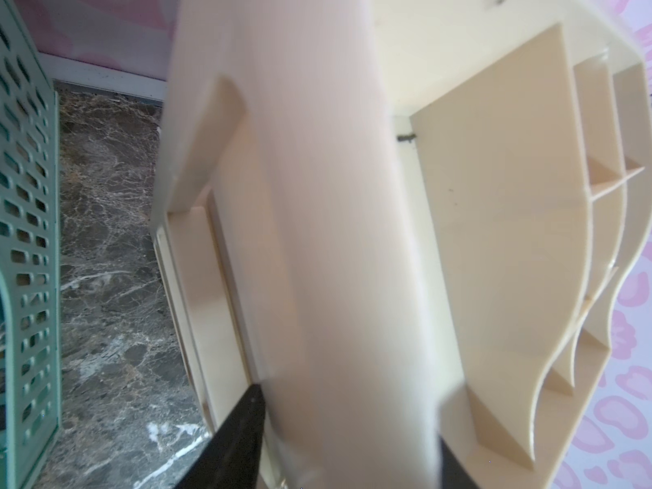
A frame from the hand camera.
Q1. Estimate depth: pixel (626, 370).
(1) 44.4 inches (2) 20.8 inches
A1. 2

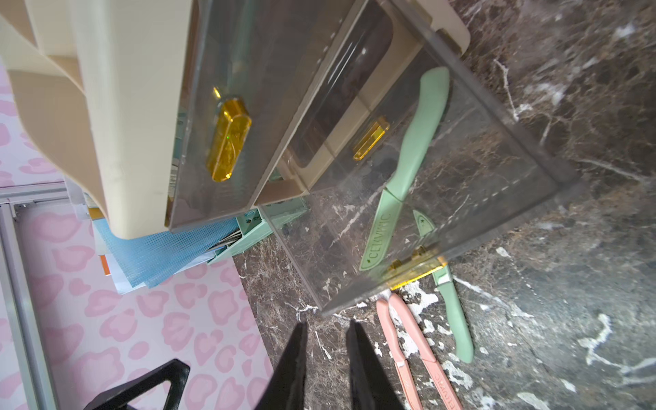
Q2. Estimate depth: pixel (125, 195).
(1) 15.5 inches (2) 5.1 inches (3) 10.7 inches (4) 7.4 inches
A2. 2

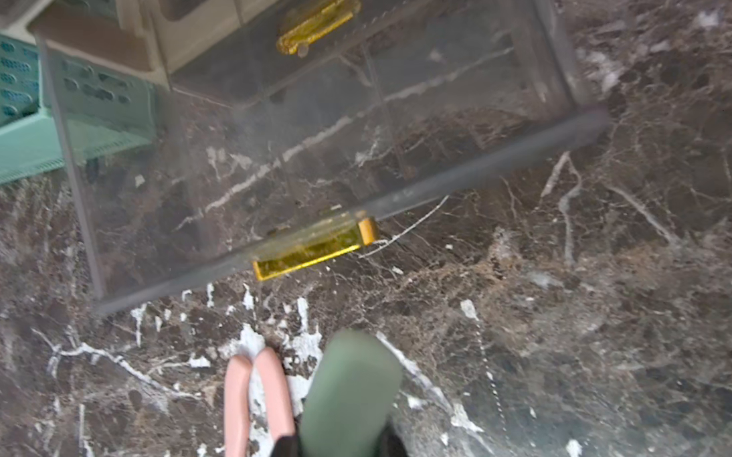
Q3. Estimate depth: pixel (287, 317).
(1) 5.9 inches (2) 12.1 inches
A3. 2

